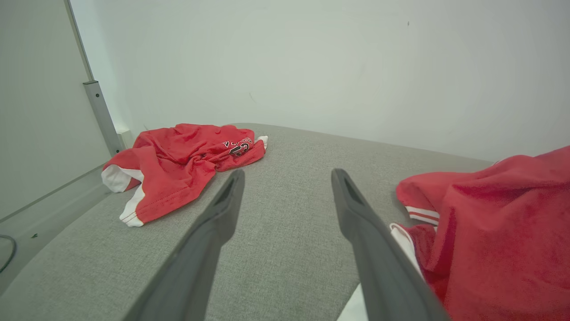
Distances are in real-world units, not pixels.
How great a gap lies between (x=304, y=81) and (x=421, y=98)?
12.49 inches

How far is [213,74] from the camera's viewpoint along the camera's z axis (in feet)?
2.20

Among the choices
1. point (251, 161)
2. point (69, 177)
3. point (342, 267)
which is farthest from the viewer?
point (69, 177)

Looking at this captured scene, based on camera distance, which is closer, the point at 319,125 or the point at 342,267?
the point at 342,267

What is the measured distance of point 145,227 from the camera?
246 millimetres

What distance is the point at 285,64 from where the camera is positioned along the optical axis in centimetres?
60.4

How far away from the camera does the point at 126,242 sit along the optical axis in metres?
0.23

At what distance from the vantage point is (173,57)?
2.221 feet

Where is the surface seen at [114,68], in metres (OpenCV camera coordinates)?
(-0.624, -0.374, 0.753)

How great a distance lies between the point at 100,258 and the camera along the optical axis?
0.22 metres

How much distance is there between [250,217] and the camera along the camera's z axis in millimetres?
255

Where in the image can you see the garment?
[490,232]

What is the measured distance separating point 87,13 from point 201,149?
2.519 feet

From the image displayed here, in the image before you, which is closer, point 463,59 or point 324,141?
point 324,141

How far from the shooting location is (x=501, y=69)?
1.577ft

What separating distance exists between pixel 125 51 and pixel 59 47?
176mm

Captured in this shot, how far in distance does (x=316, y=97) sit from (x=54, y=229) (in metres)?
0.87

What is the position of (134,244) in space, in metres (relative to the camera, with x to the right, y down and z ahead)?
(-0.165, 0.081, 0.229)
